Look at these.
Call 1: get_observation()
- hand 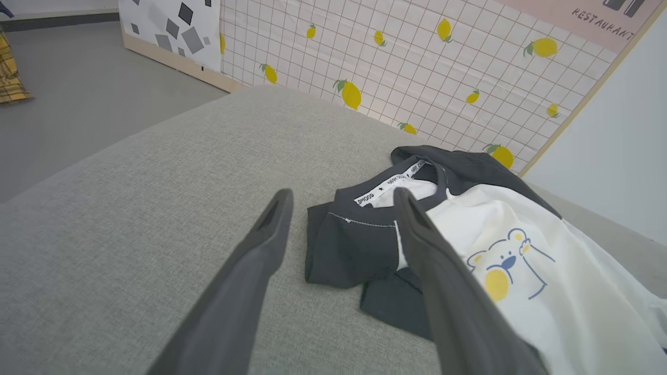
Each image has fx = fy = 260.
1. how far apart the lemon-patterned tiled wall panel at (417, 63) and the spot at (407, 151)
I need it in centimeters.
60.0 centimetres
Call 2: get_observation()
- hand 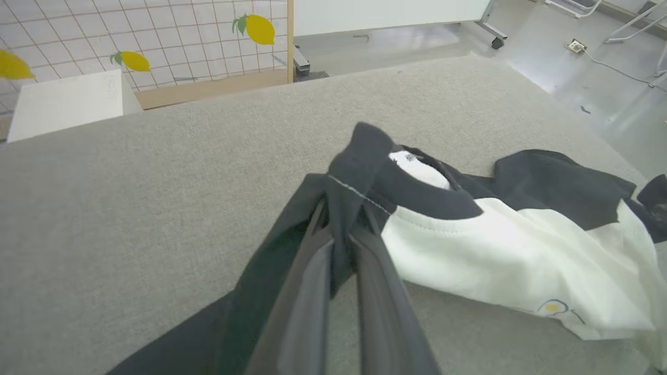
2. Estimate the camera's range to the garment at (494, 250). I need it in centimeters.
13.3 centimetres
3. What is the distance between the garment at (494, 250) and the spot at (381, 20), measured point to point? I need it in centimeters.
118.4 centimetres
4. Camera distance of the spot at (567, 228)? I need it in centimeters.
19.5 centimetres
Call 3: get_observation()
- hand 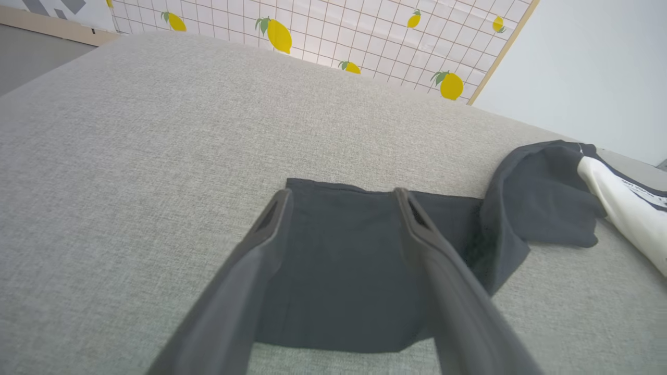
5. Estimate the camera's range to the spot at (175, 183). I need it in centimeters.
16.4 centimetres
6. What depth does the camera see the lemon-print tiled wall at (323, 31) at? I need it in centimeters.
75.0 centimetres
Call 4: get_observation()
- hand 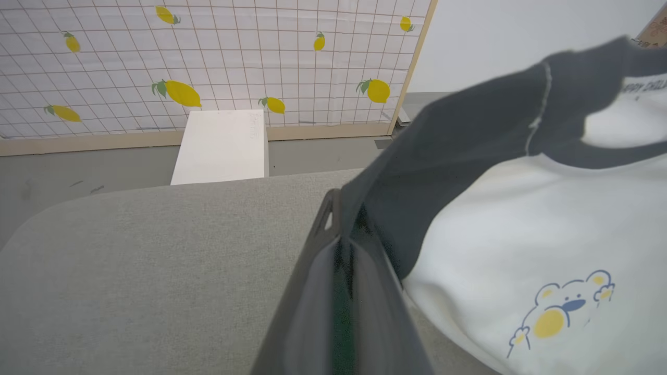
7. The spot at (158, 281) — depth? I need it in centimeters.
26.2 centimetres
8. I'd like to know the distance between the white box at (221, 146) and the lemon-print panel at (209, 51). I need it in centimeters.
23.4 centimetres
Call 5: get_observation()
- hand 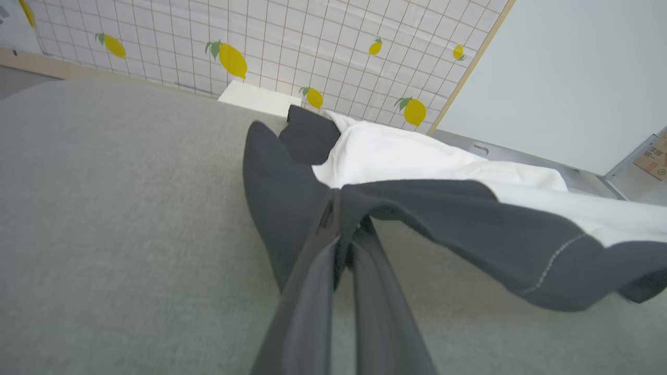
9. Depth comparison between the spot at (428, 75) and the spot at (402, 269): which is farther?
the spot at (428, 75)
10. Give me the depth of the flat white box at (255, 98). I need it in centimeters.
72.2 centimetres
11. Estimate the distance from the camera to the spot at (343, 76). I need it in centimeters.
74.5 centimetres
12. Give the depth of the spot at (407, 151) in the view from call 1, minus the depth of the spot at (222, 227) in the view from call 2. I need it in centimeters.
11.9 centimetres
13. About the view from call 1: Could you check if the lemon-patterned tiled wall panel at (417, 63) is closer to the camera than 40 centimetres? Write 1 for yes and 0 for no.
0
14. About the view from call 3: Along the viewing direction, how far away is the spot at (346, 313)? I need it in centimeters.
13.4 centimetres
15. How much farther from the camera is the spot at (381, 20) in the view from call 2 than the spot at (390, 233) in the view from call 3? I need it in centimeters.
90.4 centimetres
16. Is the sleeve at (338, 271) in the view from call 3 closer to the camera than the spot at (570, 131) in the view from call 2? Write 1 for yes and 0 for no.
1
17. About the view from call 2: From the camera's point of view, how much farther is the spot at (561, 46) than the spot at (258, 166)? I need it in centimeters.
128.8 centimetres
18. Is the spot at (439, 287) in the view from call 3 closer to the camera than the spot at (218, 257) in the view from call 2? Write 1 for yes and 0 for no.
1
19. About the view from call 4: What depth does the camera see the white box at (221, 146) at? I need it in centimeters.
67.7 centimetres
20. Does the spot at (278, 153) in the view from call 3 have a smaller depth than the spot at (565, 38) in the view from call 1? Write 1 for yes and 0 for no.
1
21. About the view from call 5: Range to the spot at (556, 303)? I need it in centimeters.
20.2 centimetres
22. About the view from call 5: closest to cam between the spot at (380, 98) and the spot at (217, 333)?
the spot at (217, 333)
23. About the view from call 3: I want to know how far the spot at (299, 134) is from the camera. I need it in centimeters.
22.0 centimetres
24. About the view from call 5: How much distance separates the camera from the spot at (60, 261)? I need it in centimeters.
13.9 centimetres
